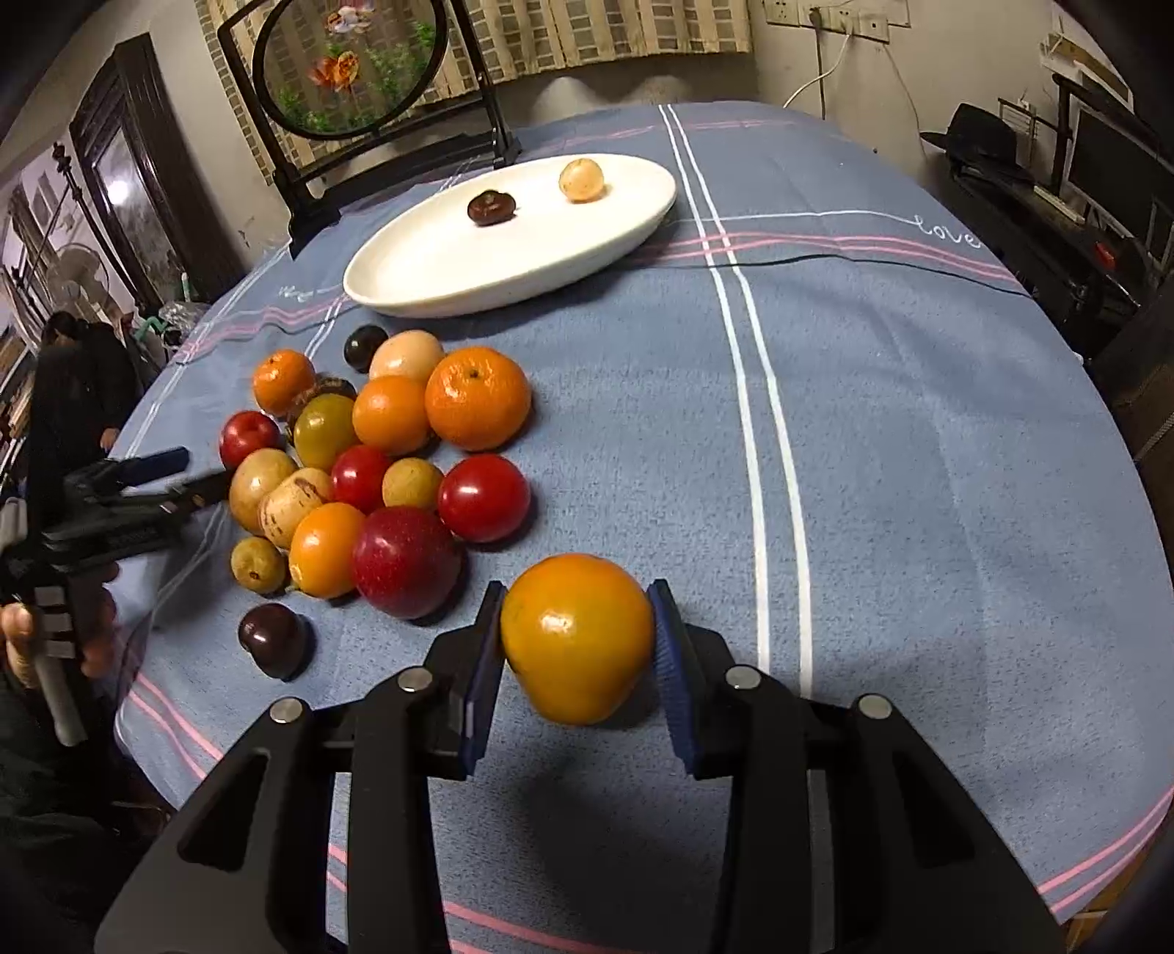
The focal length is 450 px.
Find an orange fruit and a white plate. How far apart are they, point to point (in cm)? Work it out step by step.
Orange fruit: pixel (478, 395), depth ≈ 17.4 cm
White plate: pixel (430, 263), depth ≈ 32.2 cm
Difference across the image ≈ 16.5 cm
Depth difference = 32.2 - 17.4 = 14.8 cm
Distance = sqrt(difference across the image^2 + depth difference^2) = sqrt(16.5^2 + 14.8^2) = 22.2 cm
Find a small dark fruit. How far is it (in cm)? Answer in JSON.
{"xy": [491, 207], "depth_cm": 32.7}
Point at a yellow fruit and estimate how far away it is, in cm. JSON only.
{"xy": [409, 481], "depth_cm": 16.6}
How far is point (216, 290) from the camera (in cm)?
114.9
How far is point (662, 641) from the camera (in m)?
0.10
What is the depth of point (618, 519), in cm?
15.8
